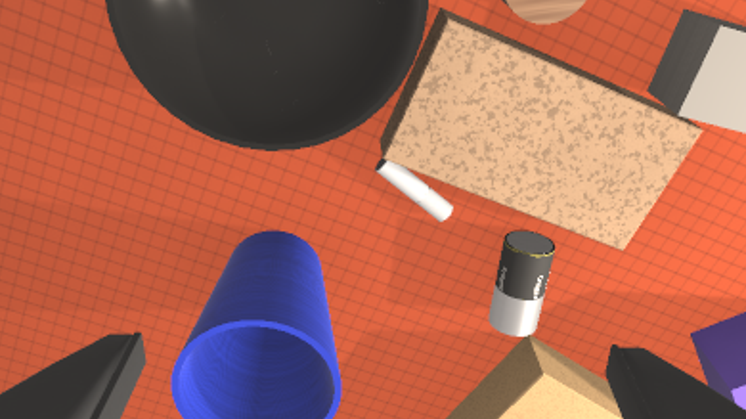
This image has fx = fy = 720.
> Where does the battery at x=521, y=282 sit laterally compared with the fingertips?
right by 0.071 m
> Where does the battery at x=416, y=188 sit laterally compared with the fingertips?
right by 0.017 m
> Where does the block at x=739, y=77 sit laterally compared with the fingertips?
right by 0.153 m
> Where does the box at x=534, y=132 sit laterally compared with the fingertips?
right by 0.069 m
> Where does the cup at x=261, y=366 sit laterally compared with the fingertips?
left by 0.058 m
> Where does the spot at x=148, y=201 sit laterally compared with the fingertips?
left by 0.118 m
